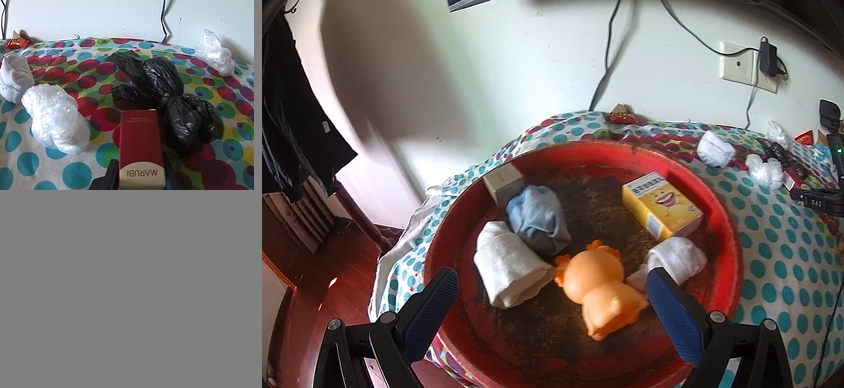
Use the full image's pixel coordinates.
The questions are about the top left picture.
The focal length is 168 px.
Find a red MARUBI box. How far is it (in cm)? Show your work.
Pixel: (140, 147)
Edge pixels: (119, 153), (162, 153)
Size in the image = 162 - 119 = 43 px
Real size ≈ 2.8 cm
Distance from the camera = focal length * real size / size in the image = 168 * 2.8 / 43 = 10.9 cm
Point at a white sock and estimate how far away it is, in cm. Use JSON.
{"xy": [14, 80], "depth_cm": 13.7}
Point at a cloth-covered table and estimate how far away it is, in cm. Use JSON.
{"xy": [6, 177], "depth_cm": 11.3}
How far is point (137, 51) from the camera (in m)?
0.247
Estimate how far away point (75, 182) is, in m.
0.120
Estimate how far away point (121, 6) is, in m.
0.231
